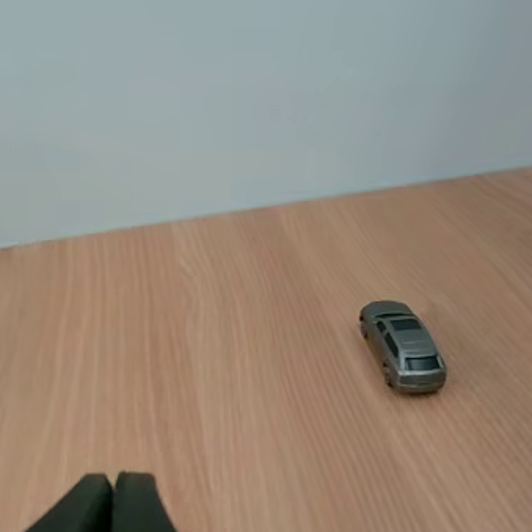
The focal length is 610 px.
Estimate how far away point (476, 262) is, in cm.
38.4
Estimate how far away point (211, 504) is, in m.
0.260
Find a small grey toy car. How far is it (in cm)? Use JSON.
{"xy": [394, 333], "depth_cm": 30.5}
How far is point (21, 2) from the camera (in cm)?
38.0
